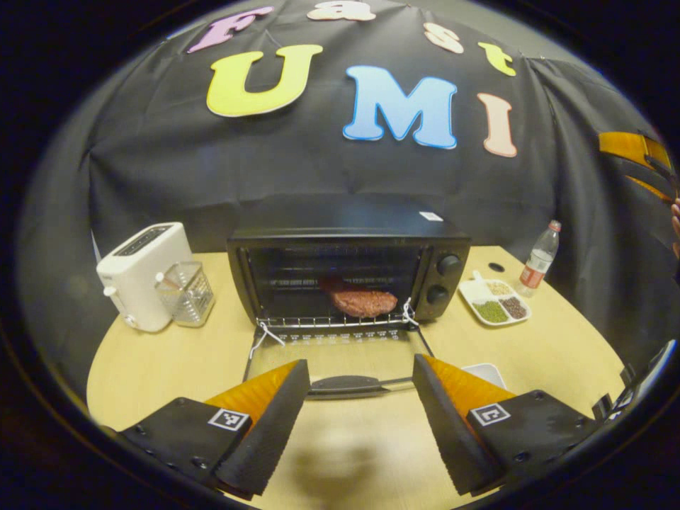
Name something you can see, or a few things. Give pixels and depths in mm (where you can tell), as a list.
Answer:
- plastic bottle [539, 256]: 371 mm
- brown meat patty [365, 303]: 332 mm
- clear container [186, 293]
- black electric oven [353, 237]: 283 mm
- white toaster [142, 272]

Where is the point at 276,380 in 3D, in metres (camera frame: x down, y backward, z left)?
(0.082, -0.110, 0.038)

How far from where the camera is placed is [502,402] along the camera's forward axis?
0.056 metres

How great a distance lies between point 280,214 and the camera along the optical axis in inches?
14.40

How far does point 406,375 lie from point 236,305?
36.7 cm

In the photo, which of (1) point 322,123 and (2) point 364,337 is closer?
(2) point 364,337

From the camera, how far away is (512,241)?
2.451 feet

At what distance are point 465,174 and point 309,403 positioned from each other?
0.786 meters

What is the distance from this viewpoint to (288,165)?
55.7 centimetres

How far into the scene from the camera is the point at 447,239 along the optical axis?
29.4cm

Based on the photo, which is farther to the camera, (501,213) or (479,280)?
(501,213)

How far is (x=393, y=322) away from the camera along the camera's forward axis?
0.357 meters

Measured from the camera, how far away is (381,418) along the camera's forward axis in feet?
0.730

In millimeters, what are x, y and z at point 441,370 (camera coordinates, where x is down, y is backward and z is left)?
(79, -110, -60)

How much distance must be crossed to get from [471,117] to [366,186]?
0.452 metres

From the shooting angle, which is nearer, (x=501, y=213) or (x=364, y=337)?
(x=364, y=337)

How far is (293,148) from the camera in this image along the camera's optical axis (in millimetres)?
537

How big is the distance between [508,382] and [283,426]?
37.2 centimetres
